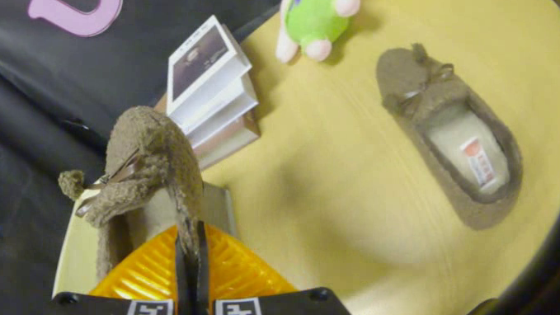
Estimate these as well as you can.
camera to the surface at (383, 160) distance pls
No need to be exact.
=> 301 mm.
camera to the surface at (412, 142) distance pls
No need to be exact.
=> 287 mm.
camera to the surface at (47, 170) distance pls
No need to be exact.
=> 696 mm.
